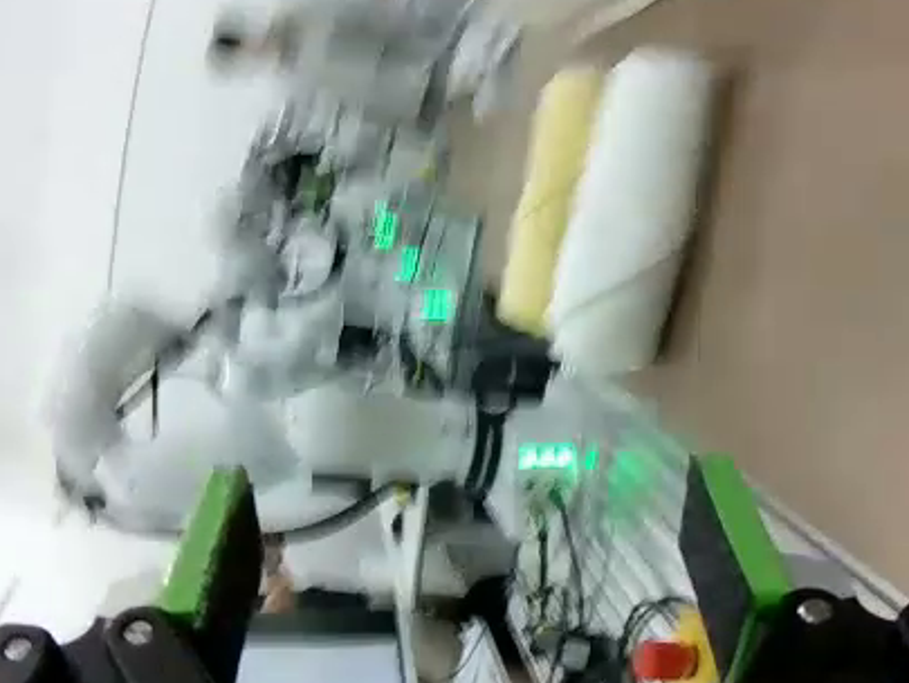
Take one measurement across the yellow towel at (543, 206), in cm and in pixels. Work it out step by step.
Physical span ≈ 23.5 cm
Edges: (517, 327), (575, 68)
Span in the image = sqrt((575 - 517)^2 + (327 - 68)^2) = 265 px
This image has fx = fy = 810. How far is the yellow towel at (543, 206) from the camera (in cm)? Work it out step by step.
Distance = focal length * physical span / span in the image = 810 * 23.5 / 265 = 71.8 cm
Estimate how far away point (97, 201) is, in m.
4.875
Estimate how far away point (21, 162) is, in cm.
467.8
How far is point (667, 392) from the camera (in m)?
0.561
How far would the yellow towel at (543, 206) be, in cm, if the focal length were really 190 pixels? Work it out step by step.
Distance = focal length * physical span / span in the image = 190 * 23.5 / 265 = 16.8 cm
